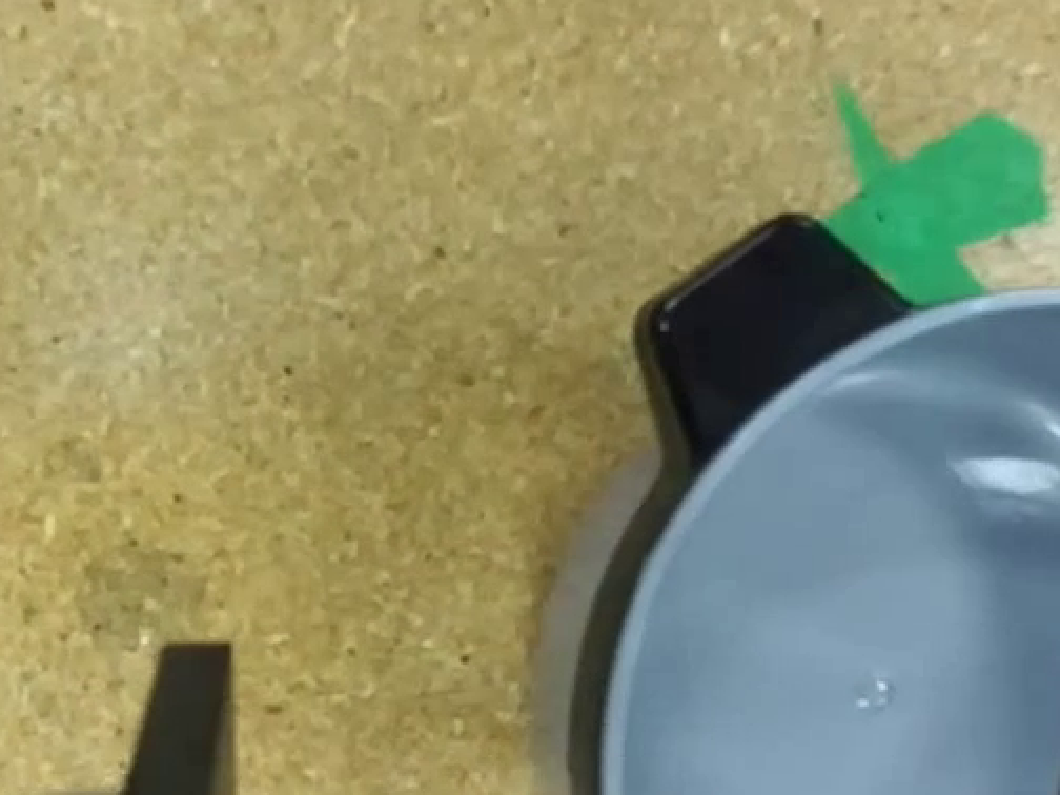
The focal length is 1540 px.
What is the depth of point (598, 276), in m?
0.26
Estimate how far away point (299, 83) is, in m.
0.26
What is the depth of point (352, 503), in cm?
26.0
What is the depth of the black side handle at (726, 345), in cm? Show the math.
Real span ≈ 4.0 cm
Opposite edges: (650, 403), (852, 252)
Span in pixels = √((852 - 650)² + (403 - 252)²) = 252 px
Depth = focal length · real span / span in pixels = 1540 · 4.0 / 252 = 24.4 cm
